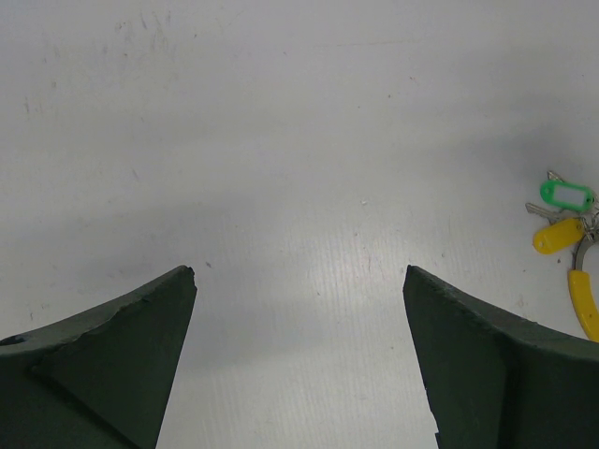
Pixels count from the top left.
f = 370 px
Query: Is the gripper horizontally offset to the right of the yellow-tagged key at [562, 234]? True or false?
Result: false
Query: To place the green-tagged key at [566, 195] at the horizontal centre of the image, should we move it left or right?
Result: left
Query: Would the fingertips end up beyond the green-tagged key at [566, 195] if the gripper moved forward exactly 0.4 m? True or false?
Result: true
